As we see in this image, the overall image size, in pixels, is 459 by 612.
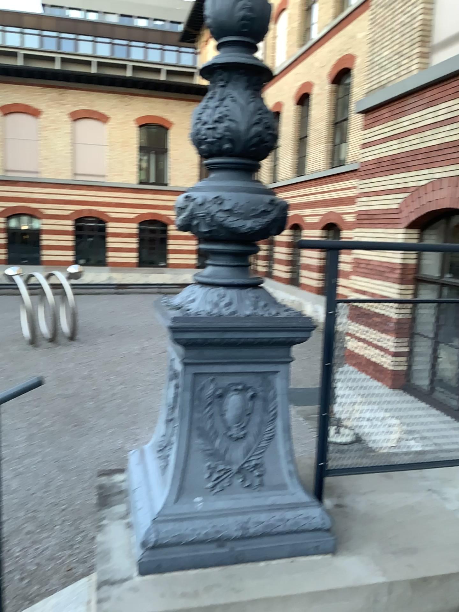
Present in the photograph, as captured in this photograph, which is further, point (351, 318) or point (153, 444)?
point (351, 318)

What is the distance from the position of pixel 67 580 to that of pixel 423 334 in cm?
170

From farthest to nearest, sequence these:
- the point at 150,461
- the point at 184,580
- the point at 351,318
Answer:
1. the point at 351,318
2. the point at 150,461
3. the point at 184,580

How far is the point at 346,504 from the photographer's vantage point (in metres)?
1.94

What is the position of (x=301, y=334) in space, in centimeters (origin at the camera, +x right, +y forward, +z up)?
(23, 161, -11)

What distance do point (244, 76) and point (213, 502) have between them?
1328mm

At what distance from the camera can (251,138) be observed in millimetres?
1552

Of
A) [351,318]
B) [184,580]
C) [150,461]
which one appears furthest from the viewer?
[351,318]

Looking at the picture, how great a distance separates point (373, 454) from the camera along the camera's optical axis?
1993 mm

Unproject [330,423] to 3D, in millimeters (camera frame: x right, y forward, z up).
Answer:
(386, 1933, -472)

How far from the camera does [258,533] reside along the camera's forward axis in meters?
1.58

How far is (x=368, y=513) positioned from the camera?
6.17 ft

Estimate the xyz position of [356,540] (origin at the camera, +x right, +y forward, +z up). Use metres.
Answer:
(0.43, 1.72, -0.82)

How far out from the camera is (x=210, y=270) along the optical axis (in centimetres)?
170

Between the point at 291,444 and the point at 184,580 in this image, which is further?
the point at 291,444

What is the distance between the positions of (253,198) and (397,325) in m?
0.79

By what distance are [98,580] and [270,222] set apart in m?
1.21

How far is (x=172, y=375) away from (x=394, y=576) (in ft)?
3.07

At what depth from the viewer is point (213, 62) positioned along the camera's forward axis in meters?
1.61

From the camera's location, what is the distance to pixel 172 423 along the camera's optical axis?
1.64 meters

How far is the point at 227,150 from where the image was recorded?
1580 mm

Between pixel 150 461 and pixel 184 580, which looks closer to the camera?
pixel 184 580

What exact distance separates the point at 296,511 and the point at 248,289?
0.73 metres
